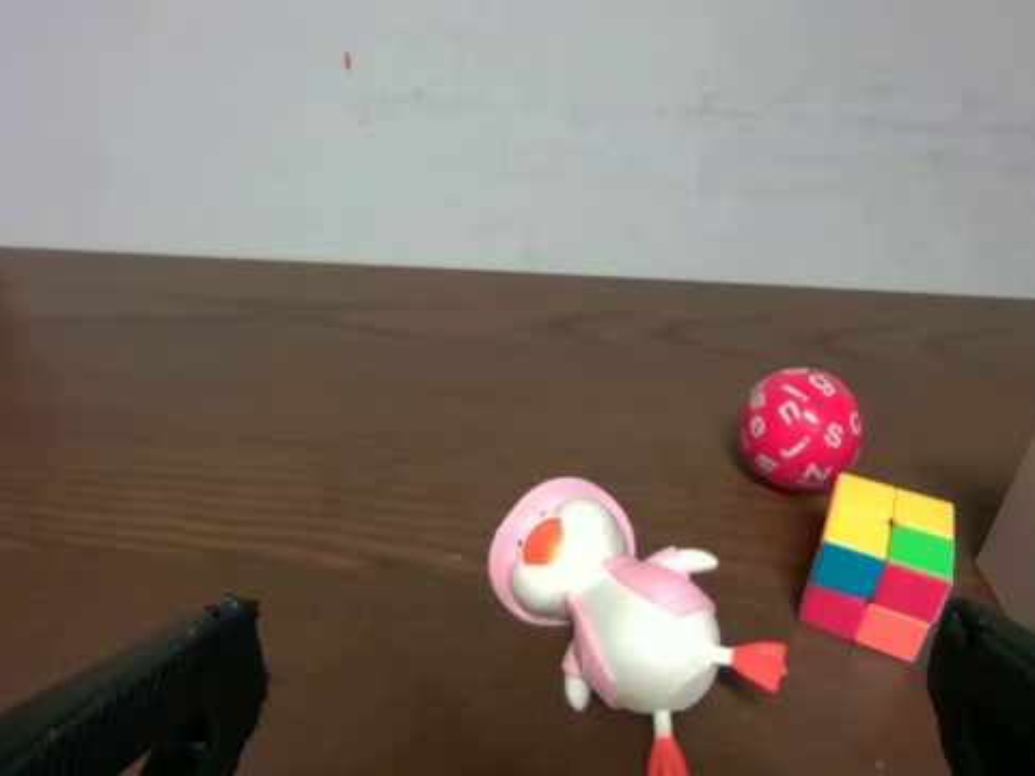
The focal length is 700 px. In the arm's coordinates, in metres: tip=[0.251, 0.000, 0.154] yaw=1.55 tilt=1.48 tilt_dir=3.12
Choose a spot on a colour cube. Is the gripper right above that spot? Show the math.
Colour cube: at (876, 591)
Spot straight below the gripper: below the image
Gap right in the image ≈ 0.122 m
Gap up in the image ≈ 0.133 m
Image right, in the arm's axes = (cos(yaw), sin(yaw)) = (cos(1.55), sin(1.55)) = (0.021, 1.000)
Image up, in the arm's axes = (-sin(yaw), cos(yaw)) = (-1.000, 0.021)
Move = gap right · image right + gap up · image up = 0.122 · (0.021, 1.000) + 0.133 · (-1.000, 0.021) = (-0.130, 0.125) m
Target = tip + move = (0.251, 0.000) + (-0.130, 0.125) = (0.121, 0.125) m
Distance to move = √((-0.130)² + 0.125²) = 0.180 m
Lined up (within 0.02 m)? 0.180 ≥ 0.02, so no
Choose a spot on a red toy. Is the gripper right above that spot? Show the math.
Red toy: at (801, 423)
Spot straight below the gripper: below the image
Gap right in the image ≈ 0.110 m
Gap up in the image ≈ 0.222 m
Image right, in the arm's axes = (cos(yaw), sin(yaw)) = (cos(1.55), sin(1.55)) = (0.021, 1.000)
Image up, in the arm's axes = (-sin(yaw), cos(yaw)) = (-1.000, 0.021)
Move = gap right · image right + gap up · image up = 0.110 · (0.021, 1.000) + 0.222 · (-1.000, 0.021) = (-0.220, 0.115) m
Target = tip + move = (0.251, 0.000) + (-0.220, 0.115) = (0.031, 0.115) m
Distance to move = √((-0.220)² + 0.115²) = 0.248 m
Lined up (within 0.02 m)? 0.248 ≥ 0.02, so no
